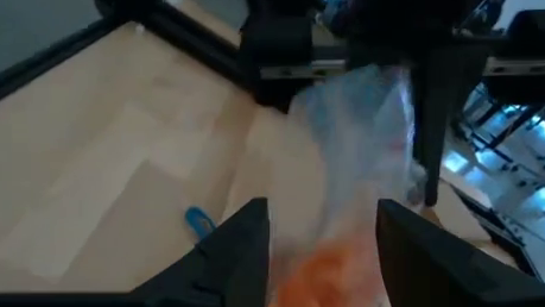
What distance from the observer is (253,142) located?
0.47 metres

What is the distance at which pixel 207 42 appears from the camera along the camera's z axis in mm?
561

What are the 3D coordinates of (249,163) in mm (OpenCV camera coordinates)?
(-25, 11, 438)

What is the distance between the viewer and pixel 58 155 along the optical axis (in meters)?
0.31

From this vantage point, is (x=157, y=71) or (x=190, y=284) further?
(x=157, y=71)

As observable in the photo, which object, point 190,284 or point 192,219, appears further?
point 192,219

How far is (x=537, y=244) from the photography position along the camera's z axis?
9.812 ft

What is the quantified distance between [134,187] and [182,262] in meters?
0.27

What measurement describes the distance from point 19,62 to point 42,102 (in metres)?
0.06

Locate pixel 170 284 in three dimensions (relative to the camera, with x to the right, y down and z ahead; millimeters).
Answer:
(-16, 21, 62)

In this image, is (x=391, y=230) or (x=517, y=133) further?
(x=517, y=133)

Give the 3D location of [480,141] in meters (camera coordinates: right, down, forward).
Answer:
(2.293, -0.138, 4.188)

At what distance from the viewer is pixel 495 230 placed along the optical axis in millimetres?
655

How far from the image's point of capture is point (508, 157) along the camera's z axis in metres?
4.22

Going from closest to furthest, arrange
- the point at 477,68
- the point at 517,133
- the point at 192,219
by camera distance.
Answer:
1. the point at 477,68
2. the point at 192,219
3. the point at 517,133

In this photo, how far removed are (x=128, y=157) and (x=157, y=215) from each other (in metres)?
0.06

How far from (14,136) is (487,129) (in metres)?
4.90

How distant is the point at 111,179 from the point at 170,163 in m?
0.06

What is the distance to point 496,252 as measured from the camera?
2.076ft

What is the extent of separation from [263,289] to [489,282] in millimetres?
50

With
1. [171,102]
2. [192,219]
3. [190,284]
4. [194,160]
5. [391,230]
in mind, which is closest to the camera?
[190,284]

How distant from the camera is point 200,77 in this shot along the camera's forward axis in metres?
0.51

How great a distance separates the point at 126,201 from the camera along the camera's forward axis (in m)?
0.31
